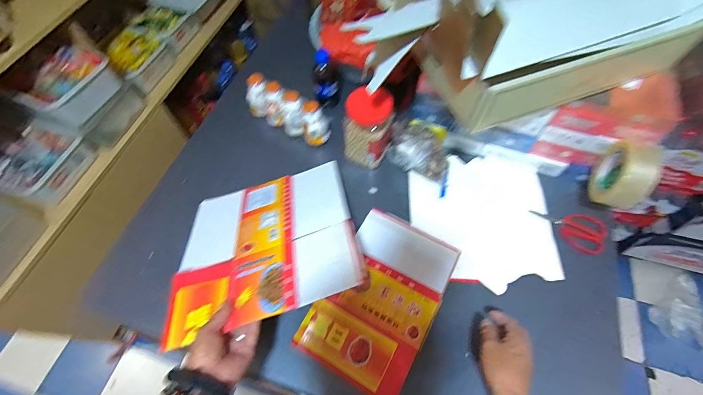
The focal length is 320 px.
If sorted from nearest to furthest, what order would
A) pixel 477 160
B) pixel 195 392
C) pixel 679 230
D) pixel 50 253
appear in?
pixel 195 392
pixel 477 160
pixel 50 253
pixel 679 230

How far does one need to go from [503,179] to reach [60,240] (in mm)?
1231

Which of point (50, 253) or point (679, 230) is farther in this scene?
point (679, 230)

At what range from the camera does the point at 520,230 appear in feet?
2.235

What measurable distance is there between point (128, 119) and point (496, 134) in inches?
44.65

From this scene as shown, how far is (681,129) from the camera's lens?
891mm

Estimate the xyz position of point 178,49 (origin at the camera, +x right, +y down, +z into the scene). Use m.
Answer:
(-0.679, -0.579, 1.238)

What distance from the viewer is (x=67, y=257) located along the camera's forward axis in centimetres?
94.1

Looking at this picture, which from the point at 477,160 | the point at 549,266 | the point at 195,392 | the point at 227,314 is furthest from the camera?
the point at 477,160

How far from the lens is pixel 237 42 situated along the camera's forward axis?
1.604 m

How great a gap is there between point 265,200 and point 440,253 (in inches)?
14.93

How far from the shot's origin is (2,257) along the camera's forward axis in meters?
0.822

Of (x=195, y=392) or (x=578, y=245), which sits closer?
(x=195, y=392)

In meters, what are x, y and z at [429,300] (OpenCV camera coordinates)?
(0.146, 0.192, 0.592)

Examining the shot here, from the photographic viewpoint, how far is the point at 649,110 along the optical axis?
0.595 m

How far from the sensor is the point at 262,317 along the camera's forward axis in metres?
0.453

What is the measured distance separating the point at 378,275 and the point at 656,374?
4.400ft

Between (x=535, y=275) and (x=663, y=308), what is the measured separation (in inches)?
44.59

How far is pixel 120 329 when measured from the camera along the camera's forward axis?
126.7 cm

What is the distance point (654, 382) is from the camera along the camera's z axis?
3.884ft

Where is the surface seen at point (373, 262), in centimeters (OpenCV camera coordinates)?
(4.4, 12.9, 62.4)

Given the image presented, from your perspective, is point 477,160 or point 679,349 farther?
point 679,349

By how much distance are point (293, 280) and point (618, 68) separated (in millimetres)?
629
